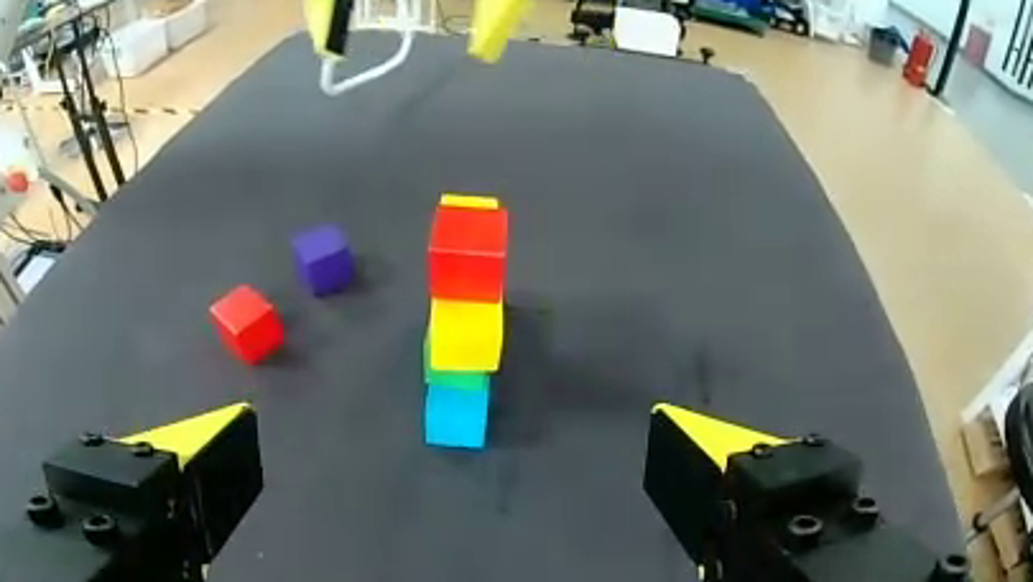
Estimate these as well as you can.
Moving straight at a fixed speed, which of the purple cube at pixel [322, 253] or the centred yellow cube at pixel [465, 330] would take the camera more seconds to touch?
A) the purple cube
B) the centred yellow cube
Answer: A)
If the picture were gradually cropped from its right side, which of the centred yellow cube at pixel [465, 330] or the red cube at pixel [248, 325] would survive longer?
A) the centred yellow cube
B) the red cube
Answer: B)
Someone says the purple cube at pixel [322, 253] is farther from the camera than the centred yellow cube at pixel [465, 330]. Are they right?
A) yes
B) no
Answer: A)
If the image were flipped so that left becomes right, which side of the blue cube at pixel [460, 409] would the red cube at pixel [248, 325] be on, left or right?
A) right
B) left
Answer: A)
